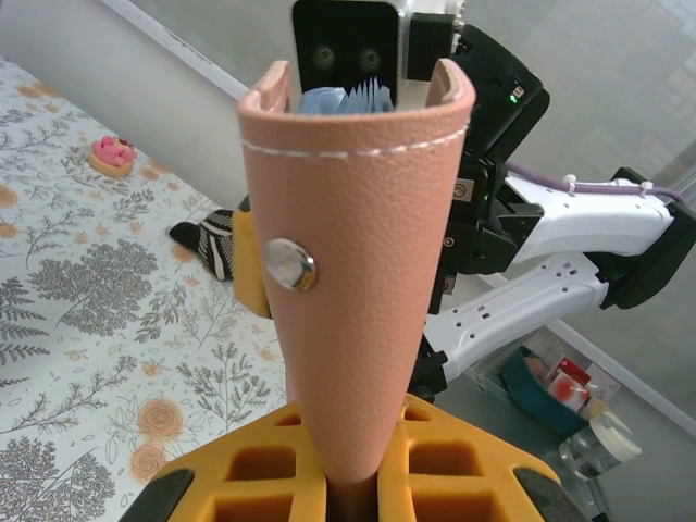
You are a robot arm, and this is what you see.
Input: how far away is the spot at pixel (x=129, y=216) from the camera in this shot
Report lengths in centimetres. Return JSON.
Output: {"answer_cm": 55.5}
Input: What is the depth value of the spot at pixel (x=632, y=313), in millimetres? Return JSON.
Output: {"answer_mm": 801}
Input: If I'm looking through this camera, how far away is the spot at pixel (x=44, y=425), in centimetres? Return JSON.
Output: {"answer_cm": 32.2}
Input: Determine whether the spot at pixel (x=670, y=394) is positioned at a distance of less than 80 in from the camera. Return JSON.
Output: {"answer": true}
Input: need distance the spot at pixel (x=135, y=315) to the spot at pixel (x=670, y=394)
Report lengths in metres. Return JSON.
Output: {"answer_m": 0.997}
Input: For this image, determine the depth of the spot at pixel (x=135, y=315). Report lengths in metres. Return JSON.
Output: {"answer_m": 0.445}
